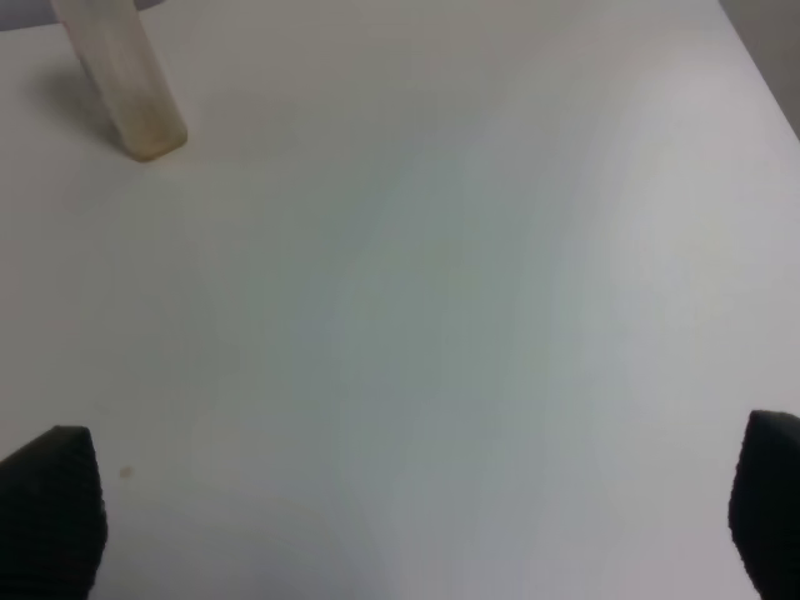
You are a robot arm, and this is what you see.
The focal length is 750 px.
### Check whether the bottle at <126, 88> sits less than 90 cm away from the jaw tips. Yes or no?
yes

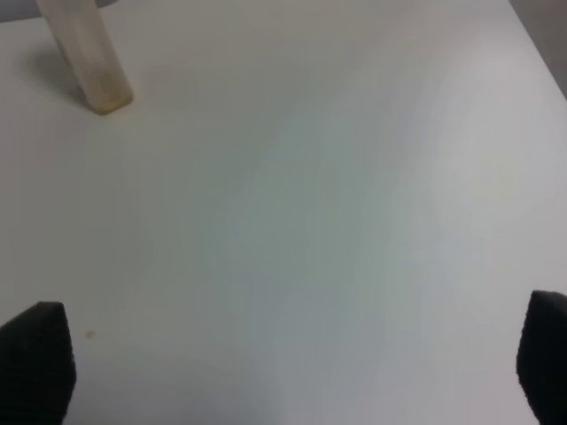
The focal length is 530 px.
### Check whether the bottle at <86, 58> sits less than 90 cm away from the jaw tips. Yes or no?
yes

